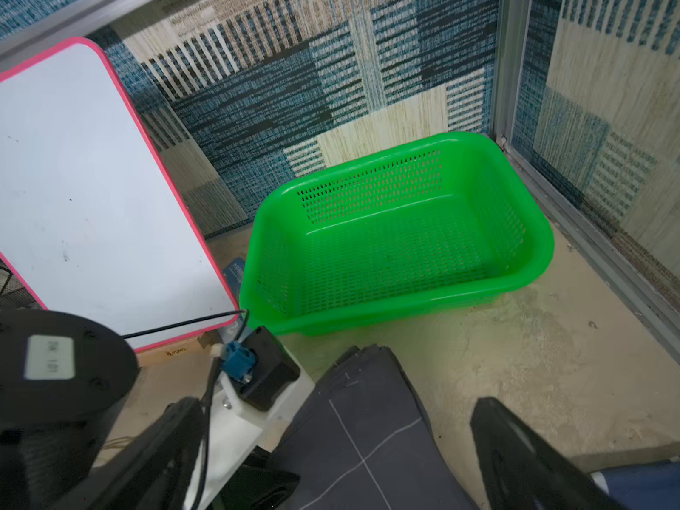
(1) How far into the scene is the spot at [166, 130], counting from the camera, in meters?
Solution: 0.511 meters
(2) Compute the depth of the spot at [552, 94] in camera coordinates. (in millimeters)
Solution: 439 millimeters
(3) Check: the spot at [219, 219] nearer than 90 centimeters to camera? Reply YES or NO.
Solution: YES
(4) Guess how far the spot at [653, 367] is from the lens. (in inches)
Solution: 11.7 inches
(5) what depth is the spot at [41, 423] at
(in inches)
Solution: 3.9 inches
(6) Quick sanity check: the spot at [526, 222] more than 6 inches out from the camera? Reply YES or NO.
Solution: YES
